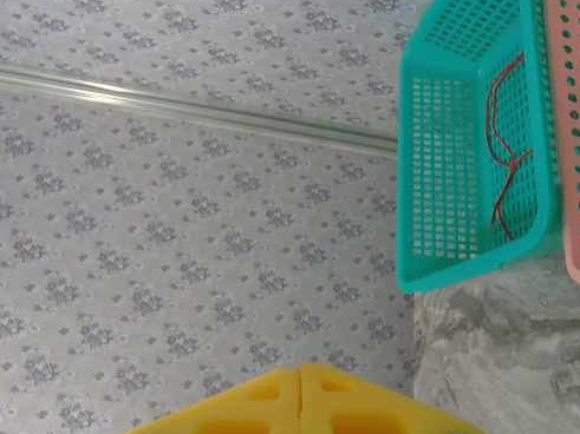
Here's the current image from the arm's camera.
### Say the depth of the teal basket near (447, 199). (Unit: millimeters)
roughly 572 millimeters

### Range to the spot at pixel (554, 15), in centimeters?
roughly 37 centimeters

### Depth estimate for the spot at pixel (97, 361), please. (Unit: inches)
roughly 27 inches

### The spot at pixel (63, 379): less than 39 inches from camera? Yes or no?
yes

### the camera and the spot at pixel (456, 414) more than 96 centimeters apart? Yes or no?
no

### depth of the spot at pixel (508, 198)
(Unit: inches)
roughly 21 inches

